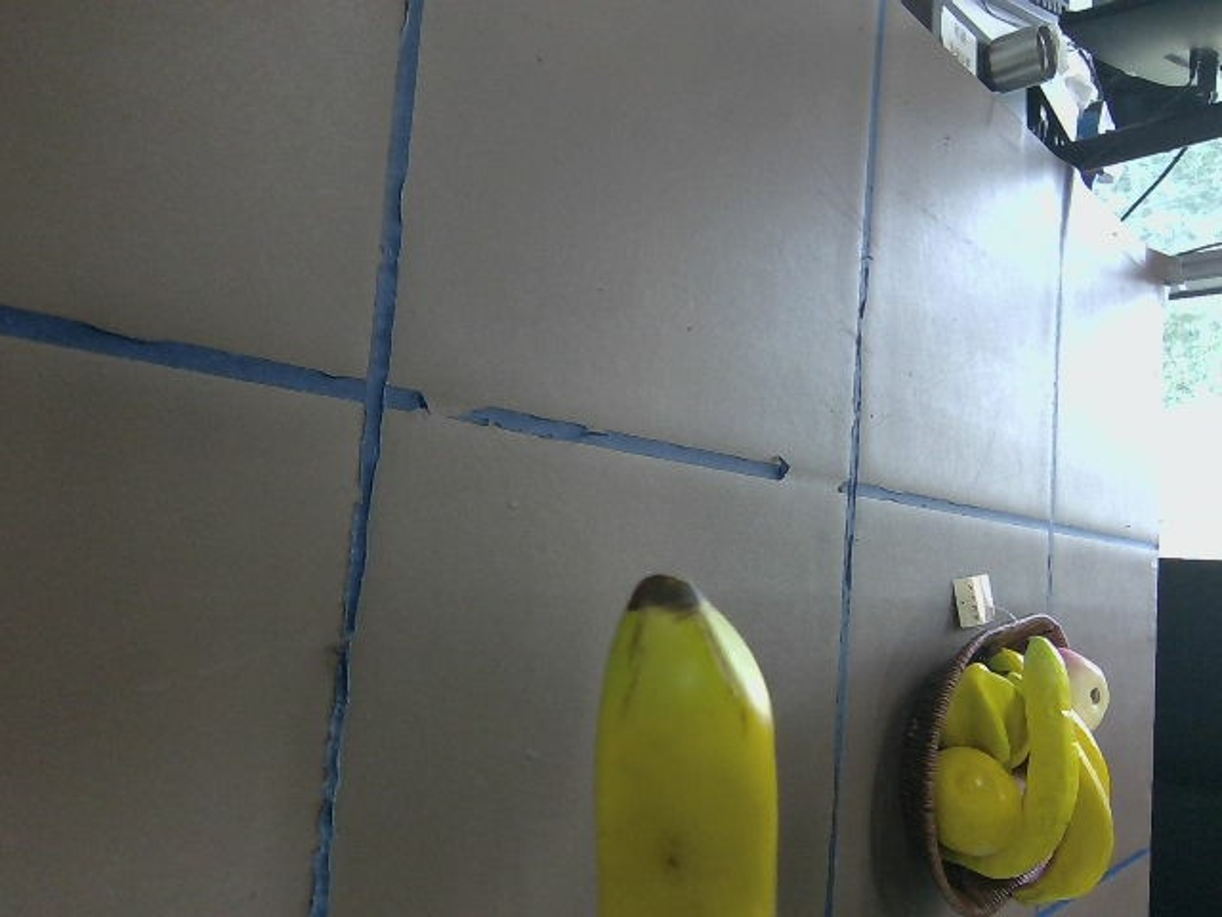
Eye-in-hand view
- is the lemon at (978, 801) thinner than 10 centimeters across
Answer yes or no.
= Yes
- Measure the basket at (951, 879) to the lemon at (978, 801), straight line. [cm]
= 8.5
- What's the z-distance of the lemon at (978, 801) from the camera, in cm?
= 64.5
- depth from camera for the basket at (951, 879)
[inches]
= 26.9
